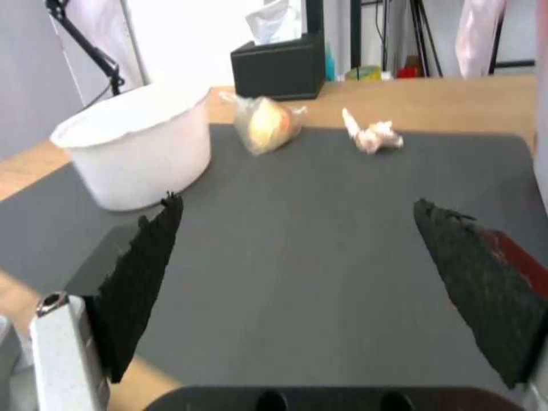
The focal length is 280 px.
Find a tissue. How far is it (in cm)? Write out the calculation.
Pixel: (373, 136)
Edge pixels: (345, 127), (402, 144)
Span in the image = √((402 - 345)² + (144 - 127)²) = 59 px
Real span ≈ 8.5 cm
Depth = focal length · real span / span in the image = 280 · 8.5 / 59 = 40.3 cm
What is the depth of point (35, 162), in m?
0.58
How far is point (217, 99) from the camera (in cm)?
74.6
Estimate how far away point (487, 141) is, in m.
0.40
